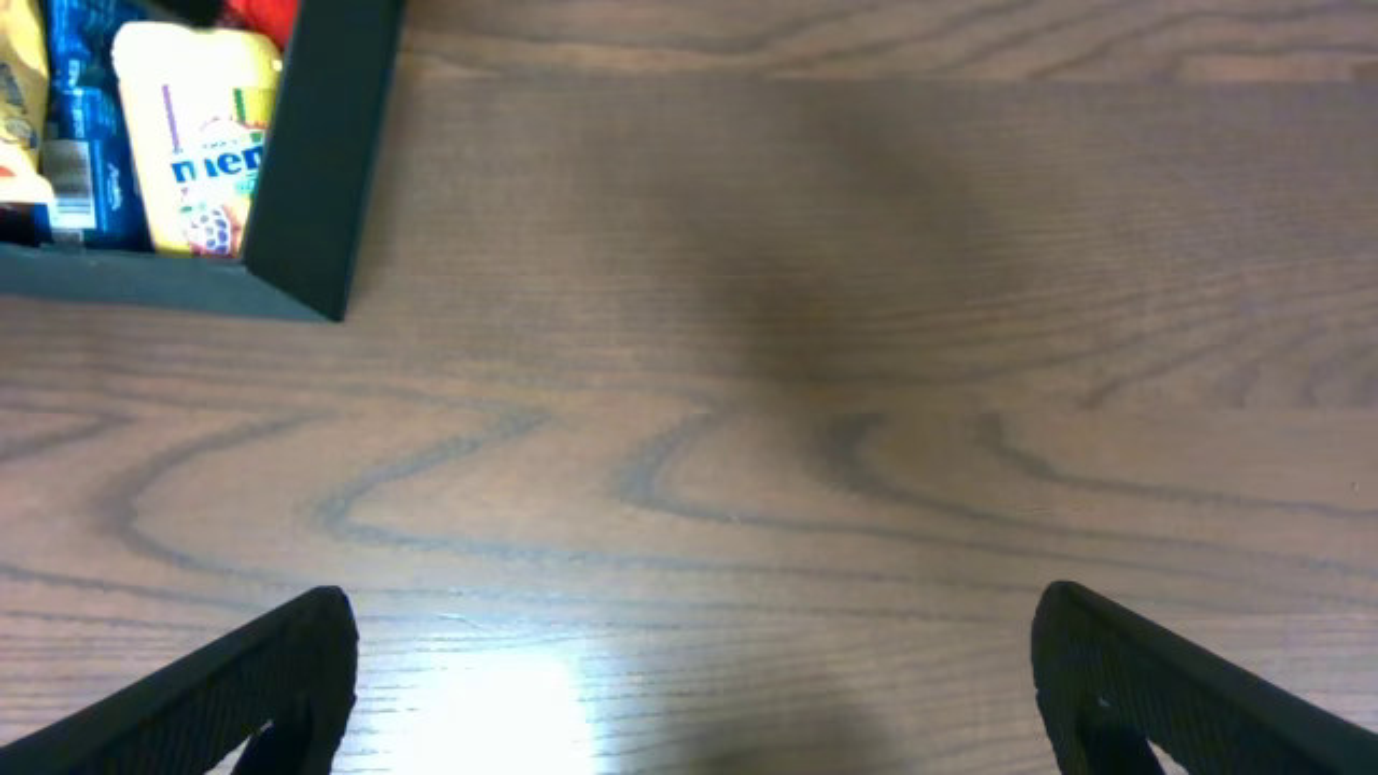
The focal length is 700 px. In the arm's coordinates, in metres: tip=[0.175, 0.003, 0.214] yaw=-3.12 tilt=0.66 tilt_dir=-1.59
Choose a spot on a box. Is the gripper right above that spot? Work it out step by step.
Box: pixel (289, 276)
Spot straight below the gripper: (669, 576)
Offset right in the image ≈ -0.157 m
Offset up in the image ≈ 0.119 m
Image right, in the arm's axes = (cos(yaw), sin(yaw)) = (cos(-3.12), sin(-3.12)) = (-1.000, -0.022)
Image up, in the arm's axes = (-sin(yaw), cos(yaw)) = (0.022, -1.000)
Move = offset right × image right + offset up × image up = -0.157 × (-1.000, -0.022) + 0.119 × (0.022, -1.000) = (0.160, -0.116) m
Goal = tip + move = (0.175, 0.003) + (0.160, -0.116) = (0.335, -0.113) m
Distance to move = √(0.160² + (-0.116)²) = 0.198 m
Lined up (within 0.02 m)? 0.198 ≥ 0.02, so no
